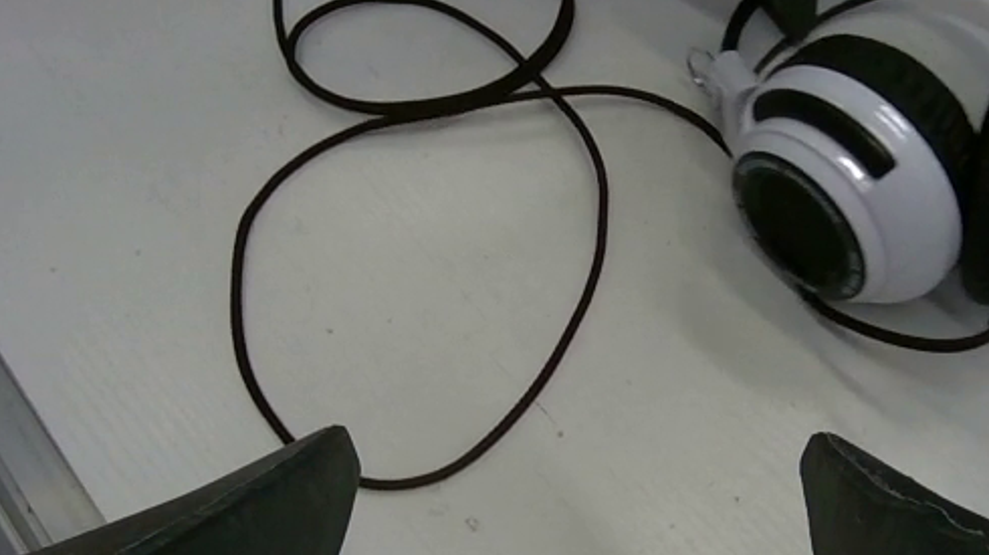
Q: Swiping the white-and-black over-ear headphones away from the gripper: left or right, from the camera's view?
A: right
Q: If the gripper needs to reach the white-and-black over-ear headphones, does it go left or right from the camera's viewpoint?
A: right
